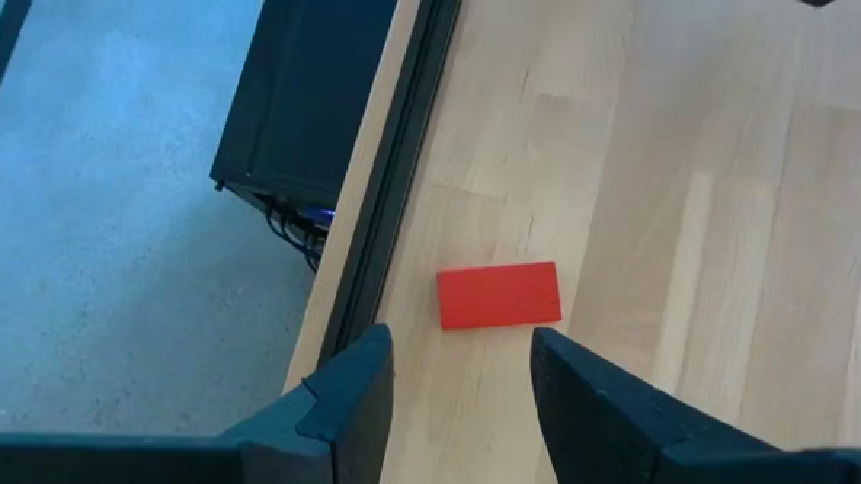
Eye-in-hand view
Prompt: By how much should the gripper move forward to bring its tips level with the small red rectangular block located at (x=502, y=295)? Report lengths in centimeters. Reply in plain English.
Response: Depth-wise, along the approach, the small red rectangular block located at (x=502, y=295) lies in front of the fingers by 12.2 centimeters.

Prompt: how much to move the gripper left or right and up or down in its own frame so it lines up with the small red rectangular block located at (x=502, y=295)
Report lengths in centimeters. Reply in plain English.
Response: To center the small red rectangular block located at (x=502, y=295) on the tool axis, the gripper moves 3.0 centimeters right and 3.9 centimeters down.

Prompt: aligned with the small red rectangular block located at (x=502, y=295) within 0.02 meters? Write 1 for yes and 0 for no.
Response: 0

